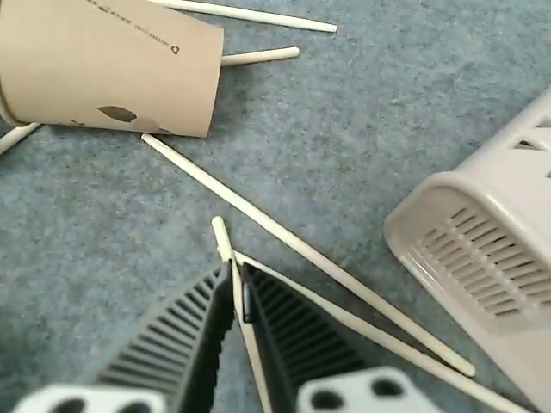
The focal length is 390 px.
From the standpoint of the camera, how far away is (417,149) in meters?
0.177

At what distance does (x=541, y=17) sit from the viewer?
0.208m

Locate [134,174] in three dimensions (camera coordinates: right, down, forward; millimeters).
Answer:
(-53, -11, 158)

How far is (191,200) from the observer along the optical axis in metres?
0.158

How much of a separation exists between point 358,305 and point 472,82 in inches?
4.88

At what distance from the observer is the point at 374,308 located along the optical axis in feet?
0.494

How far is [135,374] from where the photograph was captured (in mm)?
82

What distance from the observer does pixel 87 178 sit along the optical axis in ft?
0.510

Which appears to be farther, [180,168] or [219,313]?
[180,168]

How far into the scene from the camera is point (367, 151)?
17.4 centimetres

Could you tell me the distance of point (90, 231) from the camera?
15.0 centimetres

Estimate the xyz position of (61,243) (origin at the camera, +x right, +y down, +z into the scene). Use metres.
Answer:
(-0.077, 0.016, 0.147)

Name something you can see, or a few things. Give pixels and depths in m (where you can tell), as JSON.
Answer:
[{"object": "beige basket", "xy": [492, 249]}, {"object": "paper cup", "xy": [104, 64], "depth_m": 0.130}, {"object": "wooden chopstick", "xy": [222, 237], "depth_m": 0.152}]

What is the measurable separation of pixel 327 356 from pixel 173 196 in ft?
0.313

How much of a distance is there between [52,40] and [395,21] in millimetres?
156

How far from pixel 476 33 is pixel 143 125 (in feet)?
0.563

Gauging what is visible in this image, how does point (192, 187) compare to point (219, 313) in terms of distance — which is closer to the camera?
point (219, 313)
